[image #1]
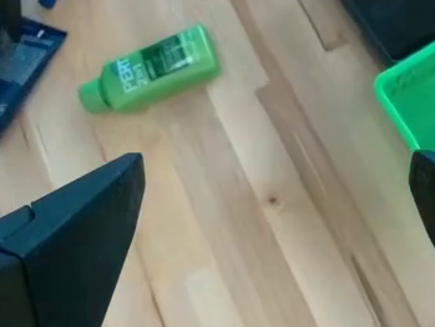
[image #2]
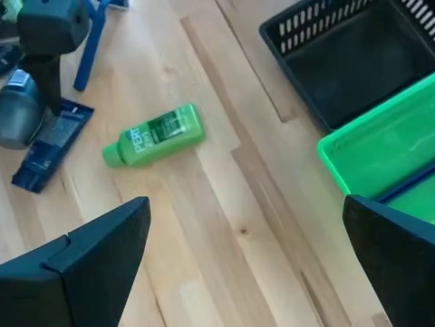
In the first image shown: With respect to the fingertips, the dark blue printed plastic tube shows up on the left side of the frame.
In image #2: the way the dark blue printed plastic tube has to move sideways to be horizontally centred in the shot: right.
